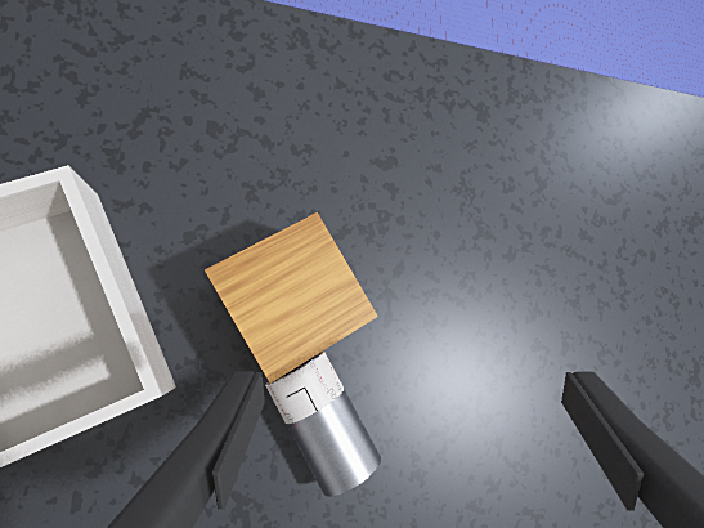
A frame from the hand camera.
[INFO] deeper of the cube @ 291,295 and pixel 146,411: Pixel 146,411.
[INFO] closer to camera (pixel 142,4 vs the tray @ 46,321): The tray @ 46,321.
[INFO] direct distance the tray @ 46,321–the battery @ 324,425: 0.141m.
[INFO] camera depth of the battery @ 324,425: 0.213m.
